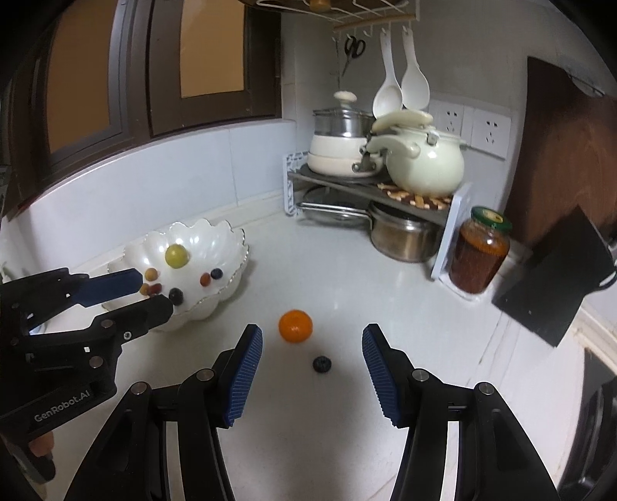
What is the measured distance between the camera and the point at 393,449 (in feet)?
0.593

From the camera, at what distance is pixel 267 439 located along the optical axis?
19.5 cm

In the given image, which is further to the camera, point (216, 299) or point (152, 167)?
point (152, 167)

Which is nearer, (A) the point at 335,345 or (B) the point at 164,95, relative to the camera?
(A) the point at 335,345

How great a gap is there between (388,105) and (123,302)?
0.614 m

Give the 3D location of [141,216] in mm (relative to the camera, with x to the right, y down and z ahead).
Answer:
(-368, -105, 410)

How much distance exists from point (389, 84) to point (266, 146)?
32.5cm

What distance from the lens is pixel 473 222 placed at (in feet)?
1.064

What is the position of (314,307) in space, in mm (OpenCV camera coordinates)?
(4, 64, 356)

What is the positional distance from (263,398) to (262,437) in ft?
0.157

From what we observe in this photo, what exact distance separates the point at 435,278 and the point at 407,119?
0.283 metres

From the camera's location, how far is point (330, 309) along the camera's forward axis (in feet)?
1.157

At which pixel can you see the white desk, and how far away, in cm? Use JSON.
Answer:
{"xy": [347, 269], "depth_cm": 43.3}

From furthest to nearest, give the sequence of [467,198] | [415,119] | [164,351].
[467,198] → [415,119] → [164,351]

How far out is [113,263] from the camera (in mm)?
332

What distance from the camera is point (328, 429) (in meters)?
0.206

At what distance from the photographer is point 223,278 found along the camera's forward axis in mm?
388

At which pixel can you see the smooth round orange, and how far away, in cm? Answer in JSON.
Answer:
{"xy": [295, 325], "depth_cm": 28.9}

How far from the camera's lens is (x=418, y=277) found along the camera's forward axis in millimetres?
412
